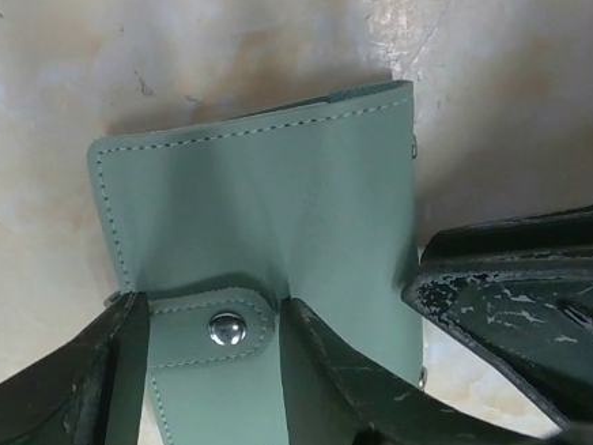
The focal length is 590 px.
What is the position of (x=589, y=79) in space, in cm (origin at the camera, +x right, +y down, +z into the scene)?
(7.3, -3.6, 16.0)

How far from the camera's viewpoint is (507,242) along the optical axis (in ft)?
0.505

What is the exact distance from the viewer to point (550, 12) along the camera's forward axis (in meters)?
0.151

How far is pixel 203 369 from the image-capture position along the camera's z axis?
0.161 meters

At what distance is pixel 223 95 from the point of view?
5.64 inches

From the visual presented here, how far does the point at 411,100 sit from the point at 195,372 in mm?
91

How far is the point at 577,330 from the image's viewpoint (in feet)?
0.433

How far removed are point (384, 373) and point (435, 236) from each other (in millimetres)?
75

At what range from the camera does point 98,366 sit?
9.2 centimetres

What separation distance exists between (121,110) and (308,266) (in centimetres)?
6.1

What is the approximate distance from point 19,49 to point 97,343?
7.3cm

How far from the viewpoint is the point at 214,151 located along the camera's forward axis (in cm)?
13.9

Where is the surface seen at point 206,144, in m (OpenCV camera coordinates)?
(-0.022, -0.018, 0.138)

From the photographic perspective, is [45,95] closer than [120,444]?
No

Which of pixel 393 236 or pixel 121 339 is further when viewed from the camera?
pixel 393 236

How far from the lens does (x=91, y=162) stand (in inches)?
5.40

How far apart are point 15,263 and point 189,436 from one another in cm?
7.2

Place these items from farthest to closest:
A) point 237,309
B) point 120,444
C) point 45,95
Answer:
point 237,309 > point 45,95 > point 120,444

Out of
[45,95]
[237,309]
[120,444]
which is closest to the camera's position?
[120,444]

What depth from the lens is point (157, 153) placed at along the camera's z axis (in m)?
0.138

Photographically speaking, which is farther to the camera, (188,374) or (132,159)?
(188,374)

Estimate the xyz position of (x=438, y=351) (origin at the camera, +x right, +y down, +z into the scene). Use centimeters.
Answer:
(4.3, 4.1, 19.1)

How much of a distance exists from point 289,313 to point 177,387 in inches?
2.09
